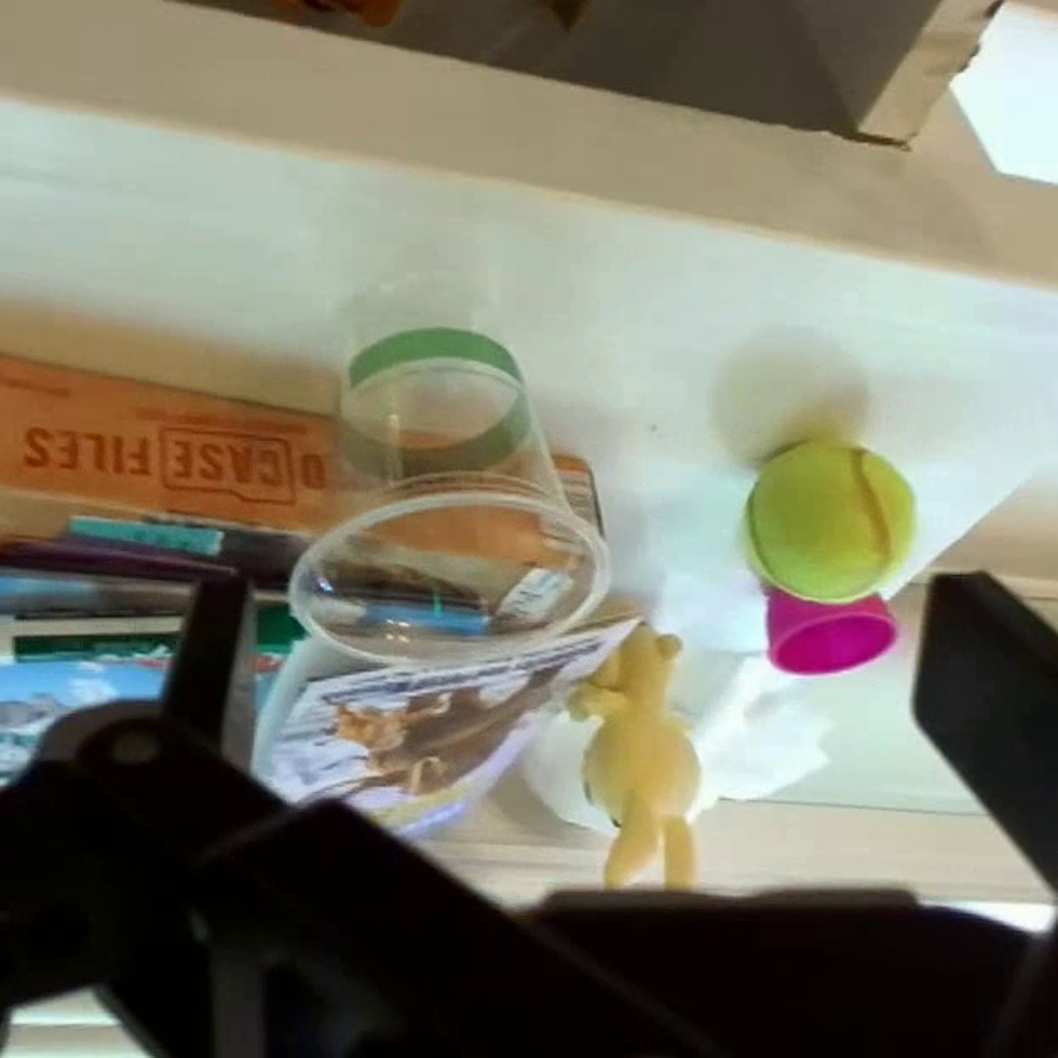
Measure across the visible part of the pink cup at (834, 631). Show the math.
Physical span ≈ 5.6 cm
Edge pixels: (768, 631), (896, 631)
Span in the image = 896 − 768 = 128 px
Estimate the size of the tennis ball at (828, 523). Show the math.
Physical span ≈ 6.0 cm
Edge pixels: (810, 598), (848, 445)
Span in the image = √((848 − 810)² + (598 − 445)²) = 158 px
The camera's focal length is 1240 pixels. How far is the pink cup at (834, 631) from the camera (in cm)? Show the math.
Distance from the camera = focal length × physical span ÷ span in the image = 1240 × 5.6 ÷ 128 = 54.2 cm
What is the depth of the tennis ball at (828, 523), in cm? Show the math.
Distance from the camera = focal length × physical span ÷ span in the image = 1240 × 6.0 ÷ 158 = 47.1 cm
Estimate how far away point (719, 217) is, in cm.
40.2
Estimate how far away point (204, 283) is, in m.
0.409
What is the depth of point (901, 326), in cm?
44.6
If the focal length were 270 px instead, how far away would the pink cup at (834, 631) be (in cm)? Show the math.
Distance from the camera = focal length × physical span ÷ span in the image = 270 × 5.6 ÷ 128 = 11.8 cm
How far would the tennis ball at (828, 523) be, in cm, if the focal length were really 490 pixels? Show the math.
Distance from the camera = focal length × physical span ÷ span in the image = 490 × 6.0 ÷ 158 = 18.6 cm
